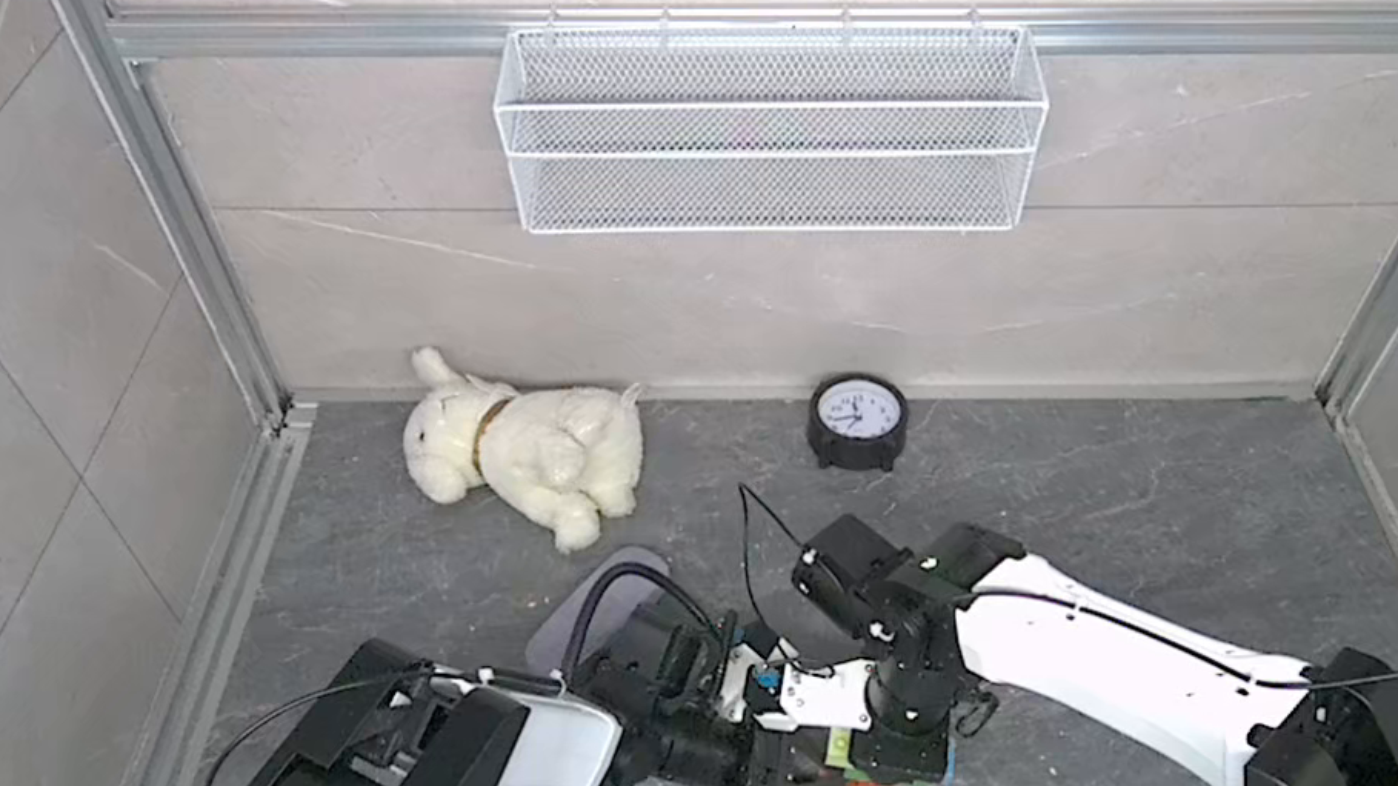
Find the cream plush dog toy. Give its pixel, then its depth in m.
(560, 459), 1.030 m
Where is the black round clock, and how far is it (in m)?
(855, 420), 1.178 m
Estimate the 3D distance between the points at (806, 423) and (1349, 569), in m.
0.550
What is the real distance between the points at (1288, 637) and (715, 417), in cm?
60.2
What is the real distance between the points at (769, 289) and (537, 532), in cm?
34.4
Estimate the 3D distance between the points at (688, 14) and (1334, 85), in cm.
57.2
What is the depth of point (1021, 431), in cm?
120.1
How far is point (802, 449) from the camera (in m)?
1.184
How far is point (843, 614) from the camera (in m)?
0.740
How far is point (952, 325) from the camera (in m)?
1.197
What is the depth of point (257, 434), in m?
1.270
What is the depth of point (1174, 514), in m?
1.134
